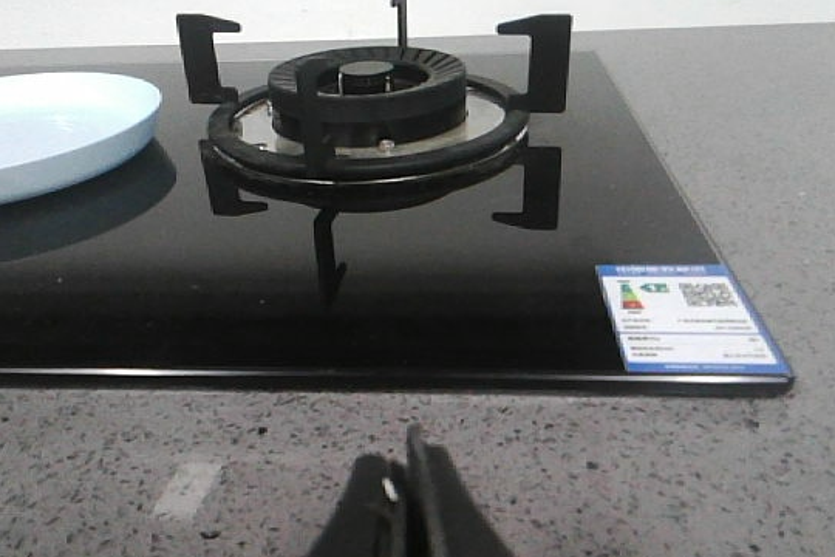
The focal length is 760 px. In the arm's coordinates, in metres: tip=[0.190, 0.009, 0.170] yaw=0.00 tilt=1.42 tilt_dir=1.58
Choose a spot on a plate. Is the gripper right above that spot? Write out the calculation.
Plate: at (11, 138)
Going straight down, the gripper lands: below the picture
Gap right in the picture: about -0.222 m
Gap up in the picture: about 0.340 m
Picture right, in the arm's axes = (cos(yaw), sin(yaw)) = (cos(0.00), sin(0.00)) = (1.000, 0.000)
Picture up, in the arm's axes = (-sin(yaw), cos(yaw)) = (0.000, 1.000)
Move = gap right * picture right + gap up * picture up = -0.222 * (1.000, 0.000) + 0.340 * (0.000, 1.000) = (-0.222, 0.340) m
Goal = tip + move = (0.190, 0.009) + (-0.222, 0.340) = (-0.032, 0.349) m
Length of the move = sqrt((-0.222)^2 + 0.340^2) = 0.406 m
Lined up (within 0.02 m)? 0.406 >= 0.02, so no
